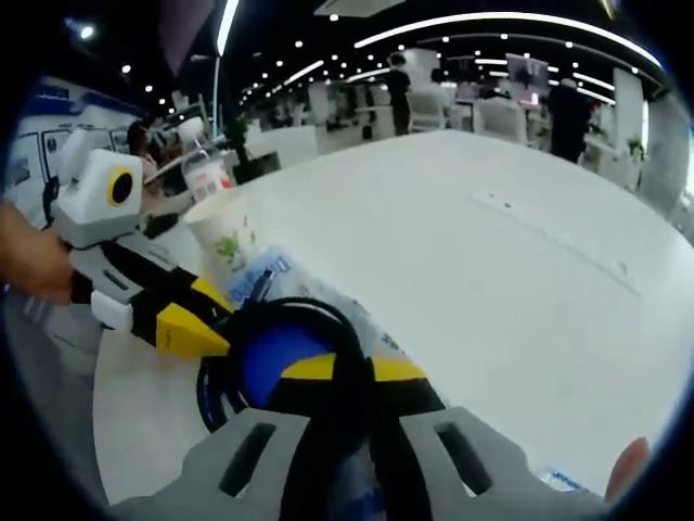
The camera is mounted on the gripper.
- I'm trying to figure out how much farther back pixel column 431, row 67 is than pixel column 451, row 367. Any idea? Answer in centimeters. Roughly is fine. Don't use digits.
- two hundred thirty-one centimetres
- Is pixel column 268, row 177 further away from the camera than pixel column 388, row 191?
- yes
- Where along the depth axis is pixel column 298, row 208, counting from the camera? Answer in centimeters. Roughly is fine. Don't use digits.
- thirty-four centimetres
